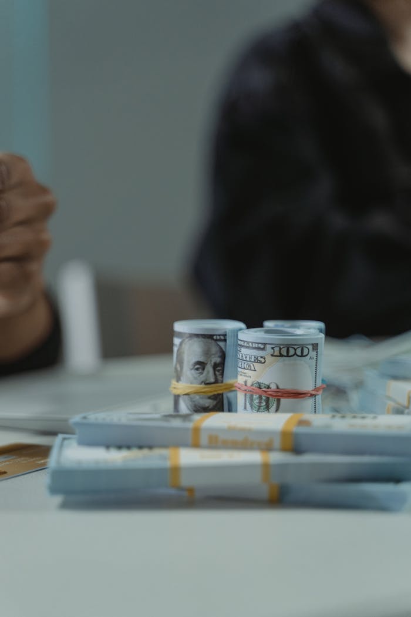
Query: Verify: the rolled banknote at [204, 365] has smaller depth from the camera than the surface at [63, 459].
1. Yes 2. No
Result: 2
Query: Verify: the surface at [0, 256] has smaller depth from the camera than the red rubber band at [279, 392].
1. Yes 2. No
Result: 2
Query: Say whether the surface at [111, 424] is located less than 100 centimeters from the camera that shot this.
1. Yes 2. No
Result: 1
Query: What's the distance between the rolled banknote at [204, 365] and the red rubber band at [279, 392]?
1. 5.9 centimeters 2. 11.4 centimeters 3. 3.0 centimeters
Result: 1
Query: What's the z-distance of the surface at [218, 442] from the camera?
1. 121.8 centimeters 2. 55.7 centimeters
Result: 2
